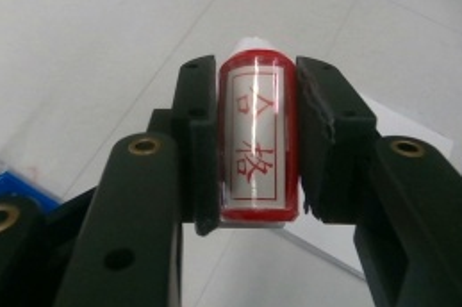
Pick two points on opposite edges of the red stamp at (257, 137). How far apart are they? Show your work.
Physical size ≈ 4.7 cm
Edge pixels: (257, 49), (257, 222)
Size in the image = 222 − 49 = 173 px
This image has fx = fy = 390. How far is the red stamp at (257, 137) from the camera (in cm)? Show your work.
Depth = focal length × physical size ÷ size in the image = 390 × 4.7 ÷ 173 = 10.6 cm
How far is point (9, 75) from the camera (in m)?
0.242
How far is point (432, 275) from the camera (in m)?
0.056
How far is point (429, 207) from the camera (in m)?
0.063
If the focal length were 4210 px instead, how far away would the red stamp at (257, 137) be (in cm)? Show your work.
Depth = focal length × physical size ÷ size in the image = 4210 × 4.7 ÷ 173 = 114.4 cm
